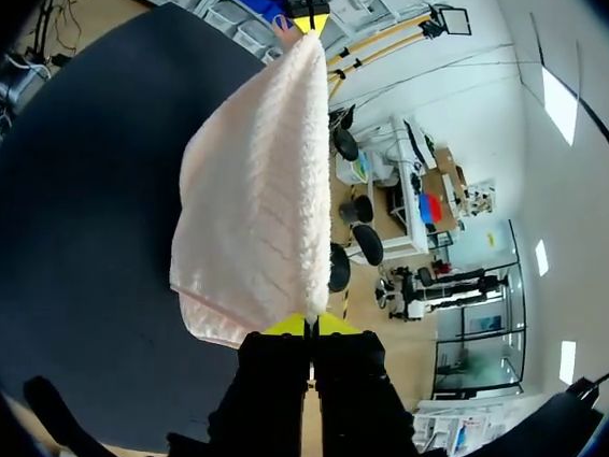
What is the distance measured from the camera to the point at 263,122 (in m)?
0.147

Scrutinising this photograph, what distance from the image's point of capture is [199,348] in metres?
0.357

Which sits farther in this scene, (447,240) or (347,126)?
(447,240)

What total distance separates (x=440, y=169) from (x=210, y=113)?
2.931m

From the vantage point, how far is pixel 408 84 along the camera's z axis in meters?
1.874

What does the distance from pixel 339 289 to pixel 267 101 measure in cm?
127.6

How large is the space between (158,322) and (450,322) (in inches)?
198.76

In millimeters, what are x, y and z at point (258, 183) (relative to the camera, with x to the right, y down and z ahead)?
(-29, -29, 142)

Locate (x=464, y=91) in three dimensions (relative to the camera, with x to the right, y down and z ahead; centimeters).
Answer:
(175.4, -154.8, 170.8)

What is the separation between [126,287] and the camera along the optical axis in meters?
0.293

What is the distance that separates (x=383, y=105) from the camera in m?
2.207

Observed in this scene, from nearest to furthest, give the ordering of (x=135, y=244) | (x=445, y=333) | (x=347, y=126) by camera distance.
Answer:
(x=135, y=244)
(x=347, y=126)
(x=445, y=333)

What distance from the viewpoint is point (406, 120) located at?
6.642 ft

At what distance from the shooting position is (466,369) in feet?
9.698

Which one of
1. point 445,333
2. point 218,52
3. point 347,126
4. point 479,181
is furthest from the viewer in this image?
point 445,333

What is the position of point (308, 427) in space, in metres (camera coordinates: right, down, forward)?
(0.008, 1.519, 1.235)

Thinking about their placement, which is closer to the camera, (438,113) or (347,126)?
(347,126)

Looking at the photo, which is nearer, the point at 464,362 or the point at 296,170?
the point at 296,170

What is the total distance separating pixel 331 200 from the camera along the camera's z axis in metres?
2.098

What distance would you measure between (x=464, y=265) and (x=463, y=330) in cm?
145.2

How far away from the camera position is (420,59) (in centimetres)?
155.9

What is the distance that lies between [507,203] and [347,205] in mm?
3728

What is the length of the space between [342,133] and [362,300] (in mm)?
1552
